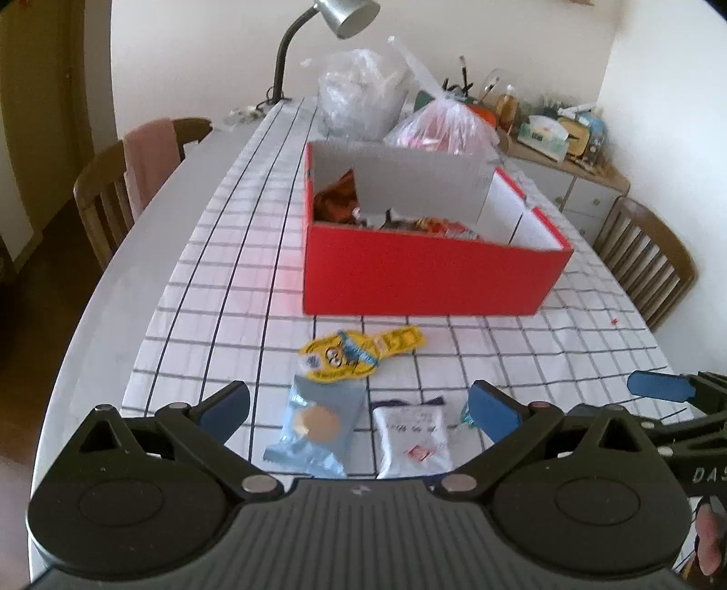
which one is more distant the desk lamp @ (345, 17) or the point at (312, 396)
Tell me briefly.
Probably the desk lamp @ (345, 17).
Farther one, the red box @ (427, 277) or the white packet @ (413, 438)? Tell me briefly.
Looks like the red box.
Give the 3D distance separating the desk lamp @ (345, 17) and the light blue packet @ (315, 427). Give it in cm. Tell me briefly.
Just about 79.7 centimetres.
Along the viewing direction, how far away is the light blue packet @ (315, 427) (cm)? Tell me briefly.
Roughly 23.0 centimetres.
